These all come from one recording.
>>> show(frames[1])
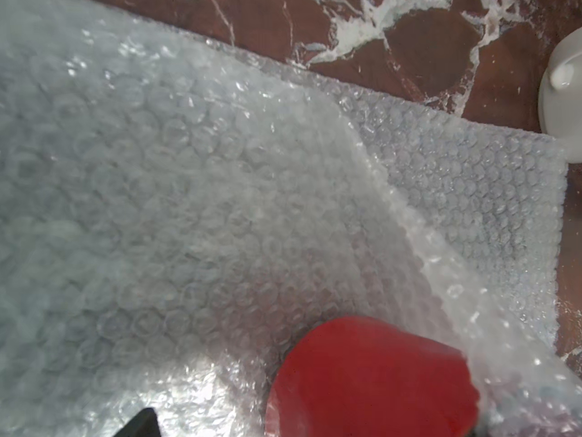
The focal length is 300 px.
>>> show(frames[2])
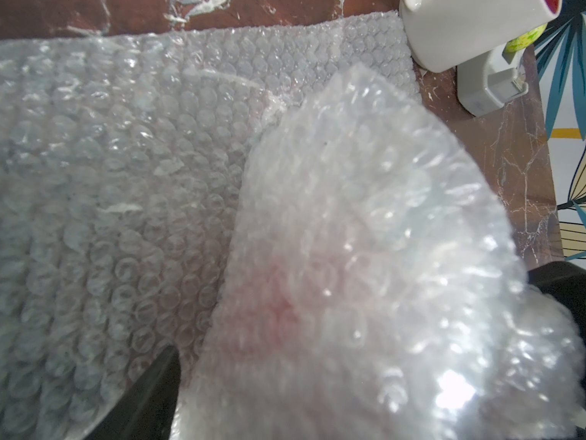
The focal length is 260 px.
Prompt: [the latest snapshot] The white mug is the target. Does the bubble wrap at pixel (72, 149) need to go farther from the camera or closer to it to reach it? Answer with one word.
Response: Farther.

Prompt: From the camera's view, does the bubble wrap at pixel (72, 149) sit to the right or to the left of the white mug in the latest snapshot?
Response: Left.

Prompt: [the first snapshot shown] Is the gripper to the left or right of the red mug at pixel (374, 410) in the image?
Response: Left.

